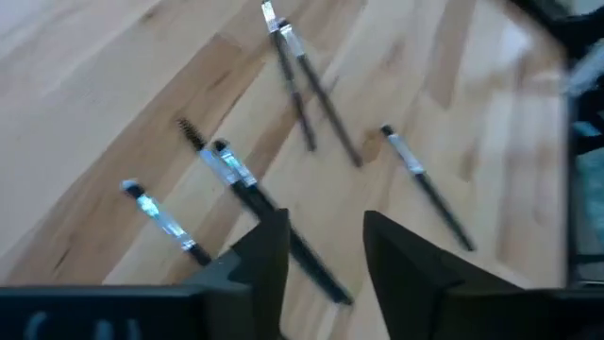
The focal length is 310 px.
pixel 569,117 vs the silver-ferruled brush at 237,179, which is further away Pixel 569,117.
Distance of pixel 569,117 relative to the silver-ferruled brush at 237,179? In centimeters, please. A rough figure will do. 48 centimeters.
What's the depth to pixel 491,184? In centimeters, please. A rough figure will do. 31 centimeters.
Give the depth of pixel 372,40 relative to the camera. In centimeters, please. A rough figure will do. 31 centimeters.
Depth to pixel 310,326, please. In centimeters, please. A rough figure will do. 19 centimeters.
